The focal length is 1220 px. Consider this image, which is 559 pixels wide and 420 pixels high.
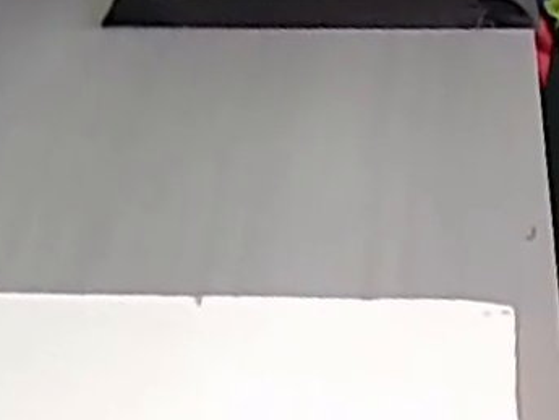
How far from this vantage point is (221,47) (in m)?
0.788

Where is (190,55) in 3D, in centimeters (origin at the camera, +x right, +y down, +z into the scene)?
(-5.7, -9.9, 78.8)

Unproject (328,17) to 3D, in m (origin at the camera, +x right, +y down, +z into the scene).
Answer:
(0.031, -0.124, 0.785)

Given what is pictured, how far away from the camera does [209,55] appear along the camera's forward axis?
78.3cm

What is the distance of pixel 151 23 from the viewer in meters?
0.807

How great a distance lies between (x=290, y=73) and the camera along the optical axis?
0.785 m

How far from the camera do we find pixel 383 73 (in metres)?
0.779

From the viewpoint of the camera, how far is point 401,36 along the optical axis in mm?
786

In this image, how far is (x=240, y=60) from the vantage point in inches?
30.86

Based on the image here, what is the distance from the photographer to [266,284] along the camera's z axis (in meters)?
0.582

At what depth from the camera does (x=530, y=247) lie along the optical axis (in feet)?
2.000

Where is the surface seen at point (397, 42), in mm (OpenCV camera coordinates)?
(76, -108, 788)
